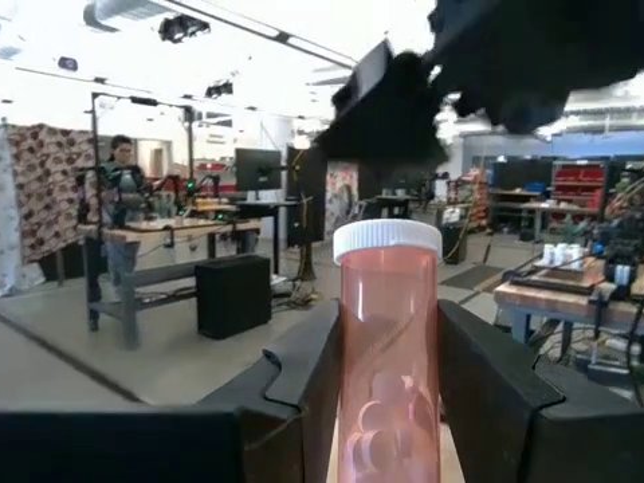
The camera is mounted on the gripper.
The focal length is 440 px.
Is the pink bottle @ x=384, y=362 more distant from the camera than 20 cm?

nope

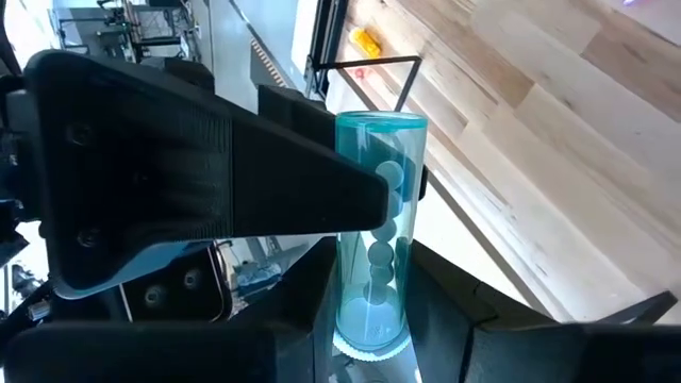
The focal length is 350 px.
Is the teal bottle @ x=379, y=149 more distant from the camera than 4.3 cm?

yep

